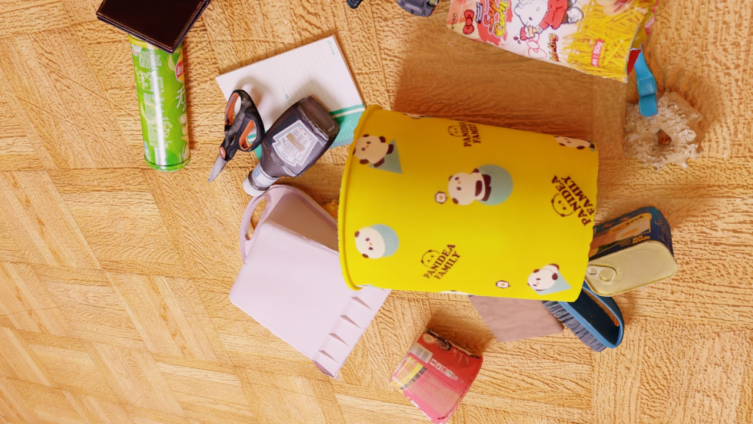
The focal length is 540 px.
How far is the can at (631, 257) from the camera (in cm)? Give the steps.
Edges: (586, 269), (672, 242)
Real size across the line of sight ≈ 11.1 cm
Size in the image = √((672 − 586)² + (269 − 242)²) = 90 px
Distance from the camera = focal length × real size / size in the image = 540 × 11.1 / 90 = 66.6 cm
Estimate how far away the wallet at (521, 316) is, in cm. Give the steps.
Edges: (469, 297), (563, 329)
Real size across the line of sight ≈ 15.2 cm
Size in the image = √((563 − 469)² + (329 − 297)²) = 99 px
Distance from the camera = focal length × real size / size in the image = 540 × 15.2 / 99 = 82.9 cm
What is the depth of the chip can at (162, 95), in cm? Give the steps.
Edges: (155, 46), (172, 170)
Real size across the line of sight ≈ 18.8 cm
Size in the image = √((172 − 155)² + (170 − 46)²) = 125 px
Distance from the camera = focal length × real size / size in the image = 540 × 18.8 / 125 = 81.2 cm
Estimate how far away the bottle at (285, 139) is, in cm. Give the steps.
Edges: (245, 191), (327, 109)
Real size across the line of sight ≈ 16.8 cm
Size in the image = √((327 − 245)² + (191 − 109)²) = 116 px
Distance from the camera = focal length × real size / size in the image = 540 × 16.8 / 116 = 78.2 cm
